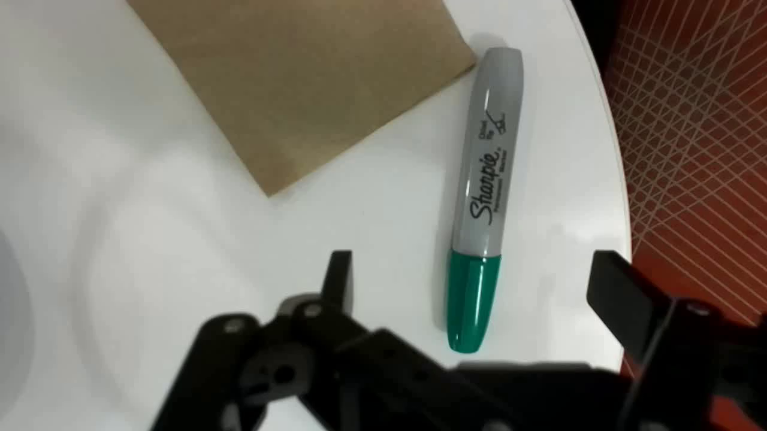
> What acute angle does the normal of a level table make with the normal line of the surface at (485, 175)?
9°.
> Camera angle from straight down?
17°.
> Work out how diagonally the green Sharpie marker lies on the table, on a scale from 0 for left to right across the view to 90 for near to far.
86°.
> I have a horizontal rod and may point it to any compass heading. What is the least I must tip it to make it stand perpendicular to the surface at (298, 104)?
90°.
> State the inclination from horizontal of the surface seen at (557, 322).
0°.
